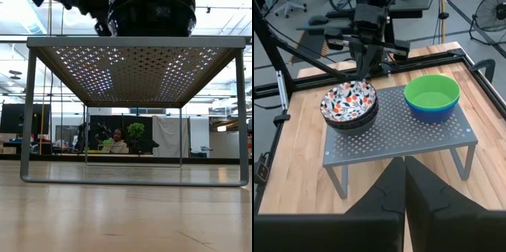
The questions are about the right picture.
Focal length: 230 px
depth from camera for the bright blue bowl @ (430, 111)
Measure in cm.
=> 46
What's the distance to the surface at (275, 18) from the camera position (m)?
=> 3.98
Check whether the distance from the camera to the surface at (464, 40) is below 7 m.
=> Yep
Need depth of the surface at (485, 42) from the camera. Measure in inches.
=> 105
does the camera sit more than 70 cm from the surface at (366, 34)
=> Nope
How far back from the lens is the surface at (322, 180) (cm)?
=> 62
